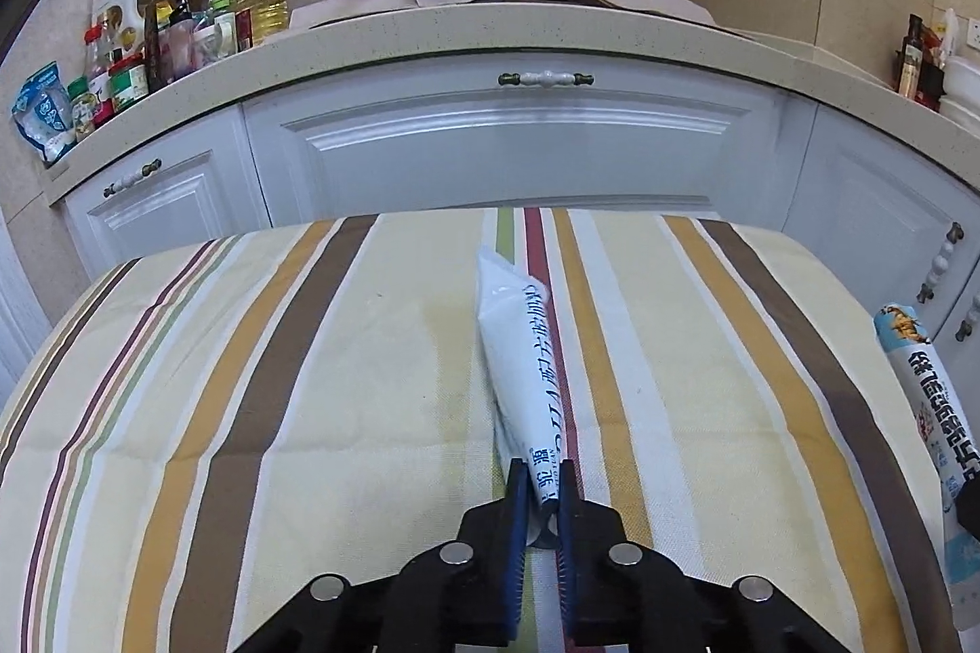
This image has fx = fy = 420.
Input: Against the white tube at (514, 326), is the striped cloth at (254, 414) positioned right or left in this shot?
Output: Left
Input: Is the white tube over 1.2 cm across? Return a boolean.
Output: True
